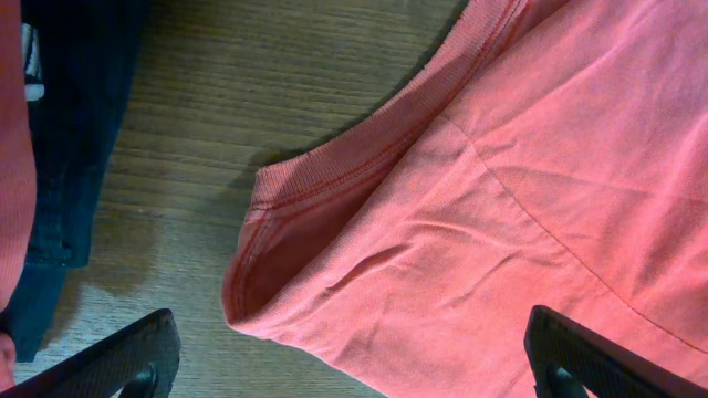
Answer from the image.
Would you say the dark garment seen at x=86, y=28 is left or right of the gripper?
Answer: Pretty sure it's left.
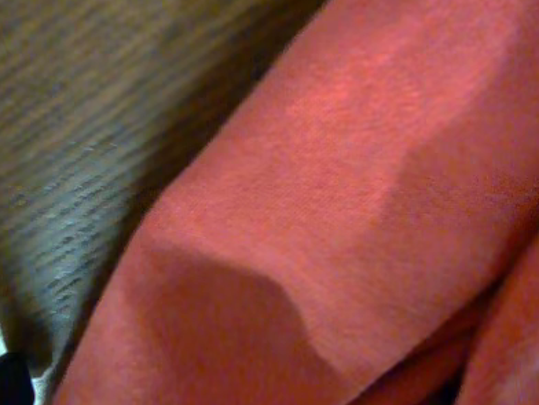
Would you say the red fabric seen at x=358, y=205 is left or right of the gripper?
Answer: Pretty sure it's right.
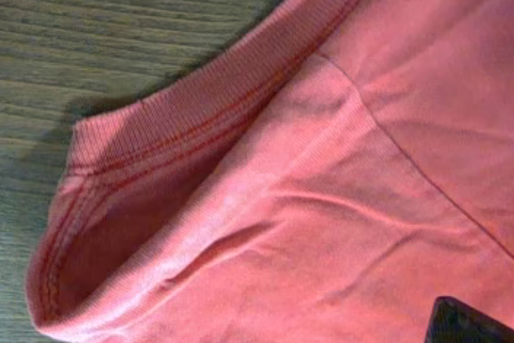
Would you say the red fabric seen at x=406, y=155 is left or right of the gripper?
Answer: Pretty sure it's right.
